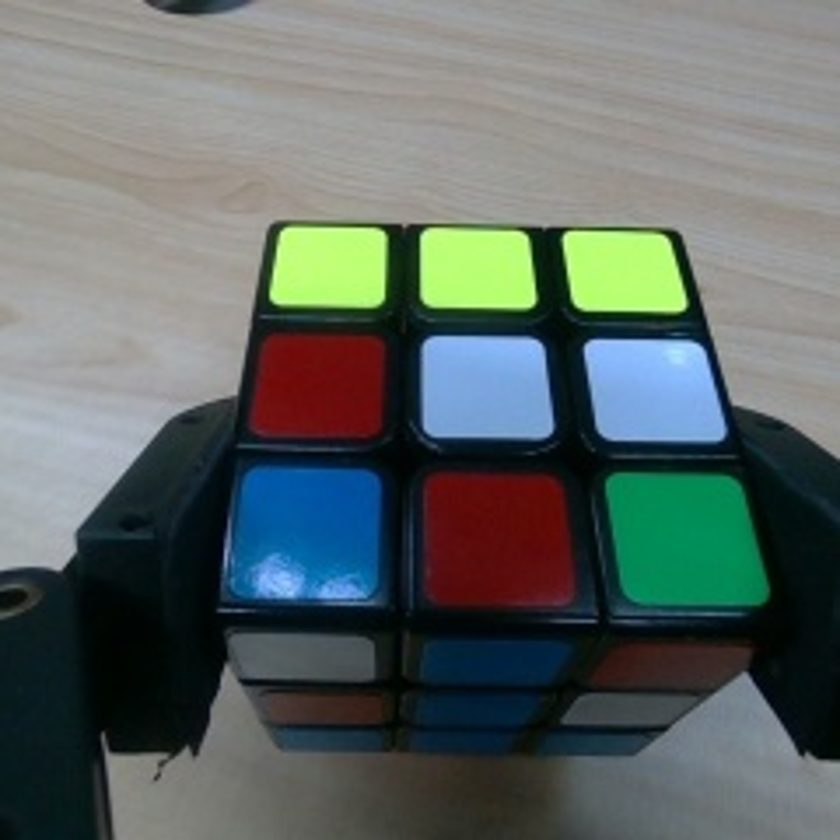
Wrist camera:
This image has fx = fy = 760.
Query: Does the scrambled puzzle cube at pixel (x=495, y=589) fit in 1 inch of space side to side? Write 1 for yes and 0 for no.
Result: 0
